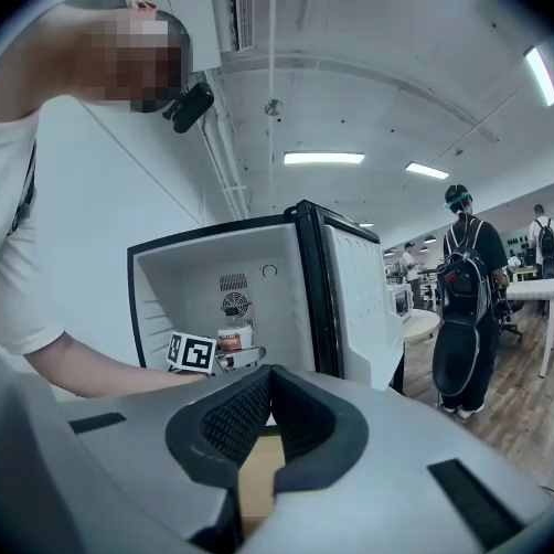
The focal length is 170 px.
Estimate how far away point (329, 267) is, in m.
0.264
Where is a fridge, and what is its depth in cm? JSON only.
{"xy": [304, 275], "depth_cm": 30.5}
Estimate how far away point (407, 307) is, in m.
1.041
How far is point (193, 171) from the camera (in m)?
1.953
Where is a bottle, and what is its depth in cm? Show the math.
Pixel: (237, 334)
Opposite edges: (220, 328), (252, 328)
Size in the image = 252 - 220 = 32 px
Actual size: about 7.5 cm
Distance = focal length * actual size / size in the image = 170 * 7.5 / 32 = 39.8 cm
